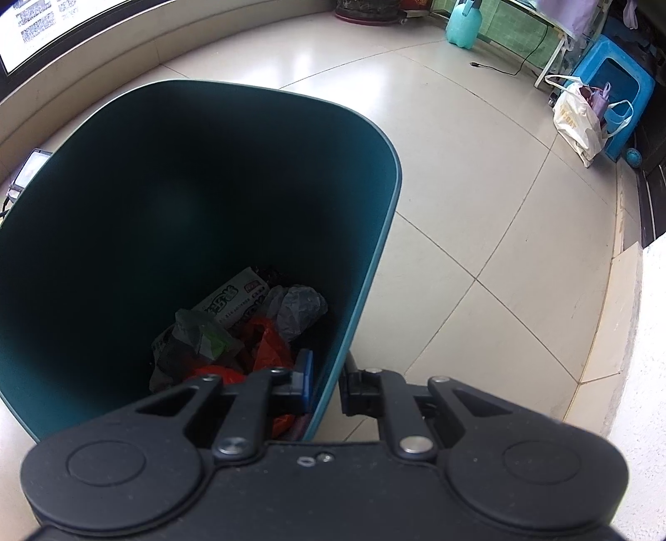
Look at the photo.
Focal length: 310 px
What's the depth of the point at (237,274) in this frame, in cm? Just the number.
38.5
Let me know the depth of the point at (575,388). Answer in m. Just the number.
0.418
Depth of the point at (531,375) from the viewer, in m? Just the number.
0.424
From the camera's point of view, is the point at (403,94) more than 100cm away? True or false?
False
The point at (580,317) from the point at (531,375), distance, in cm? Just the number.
19.9
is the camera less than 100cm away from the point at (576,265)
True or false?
True
